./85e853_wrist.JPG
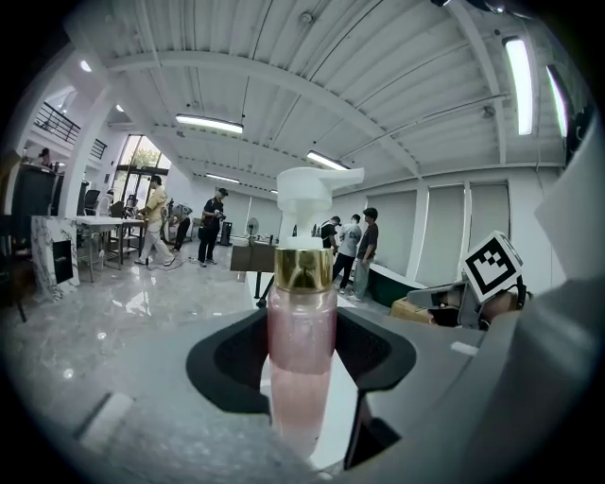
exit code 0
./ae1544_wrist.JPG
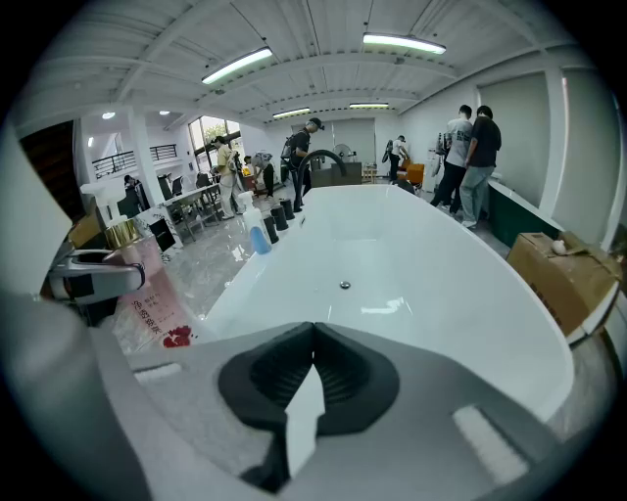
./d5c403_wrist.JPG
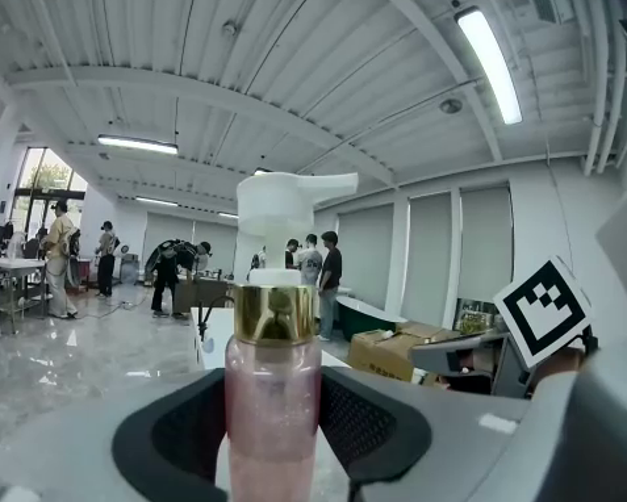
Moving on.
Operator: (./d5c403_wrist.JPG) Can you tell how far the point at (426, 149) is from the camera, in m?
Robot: It's 2.76 m away.
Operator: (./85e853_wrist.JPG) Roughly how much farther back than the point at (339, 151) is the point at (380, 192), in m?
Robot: 0.90 m, approximately.
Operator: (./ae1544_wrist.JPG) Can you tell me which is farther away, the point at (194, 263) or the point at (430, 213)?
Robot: The point at (194, 263).
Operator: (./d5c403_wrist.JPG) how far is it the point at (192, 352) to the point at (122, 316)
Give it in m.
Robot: About 1.80 m.
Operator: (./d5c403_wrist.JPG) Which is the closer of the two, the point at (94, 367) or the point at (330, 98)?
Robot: The point at (94, 367) is nearer.
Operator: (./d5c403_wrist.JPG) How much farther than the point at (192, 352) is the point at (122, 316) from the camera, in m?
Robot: Around 0.41 m, I think.
